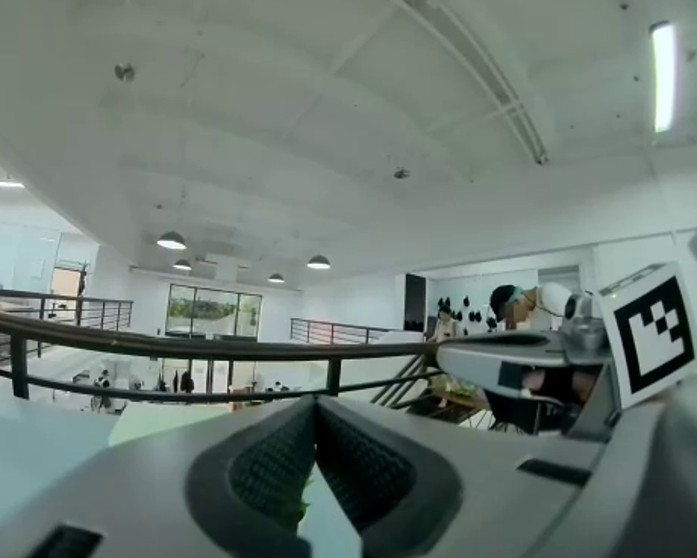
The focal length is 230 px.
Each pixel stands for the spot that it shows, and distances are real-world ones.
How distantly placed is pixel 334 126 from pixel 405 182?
1.703 meters

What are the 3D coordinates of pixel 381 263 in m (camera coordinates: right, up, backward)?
(0.728, 0.353, -5.141)

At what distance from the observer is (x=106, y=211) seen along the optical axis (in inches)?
112.82

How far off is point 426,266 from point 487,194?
62.47 inches

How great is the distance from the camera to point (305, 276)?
7597mm

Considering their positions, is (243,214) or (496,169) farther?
(243,214)

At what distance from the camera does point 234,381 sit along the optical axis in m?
7.430

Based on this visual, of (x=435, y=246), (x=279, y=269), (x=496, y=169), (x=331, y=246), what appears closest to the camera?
(x=496, y=169)

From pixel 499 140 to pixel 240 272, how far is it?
7349 mm

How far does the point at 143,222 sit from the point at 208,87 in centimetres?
474.7

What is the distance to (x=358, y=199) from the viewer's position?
15.014 ft

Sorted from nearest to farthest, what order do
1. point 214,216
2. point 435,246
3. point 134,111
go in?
point 134,111, point 435,246, point 214,216

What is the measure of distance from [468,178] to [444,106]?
61.80 inches

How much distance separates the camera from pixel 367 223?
5533mm

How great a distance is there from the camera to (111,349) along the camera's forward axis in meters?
0.525

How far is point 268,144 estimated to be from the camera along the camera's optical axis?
306.5cm

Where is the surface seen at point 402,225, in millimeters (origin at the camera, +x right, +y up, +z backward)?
(1119, 1104, -4706)

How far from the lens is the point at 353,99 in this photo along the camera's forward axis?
2.330 meters

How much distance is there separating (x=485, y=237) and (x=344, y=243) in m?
3.552

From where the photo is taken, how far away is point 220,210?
4700 mm

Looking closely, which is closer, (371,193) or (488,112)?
(488,112)

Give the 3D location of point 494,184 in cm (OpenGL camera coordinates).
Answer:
(232.7, 147.3, -327.8)

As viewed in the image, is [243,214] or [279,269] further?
[279,269]
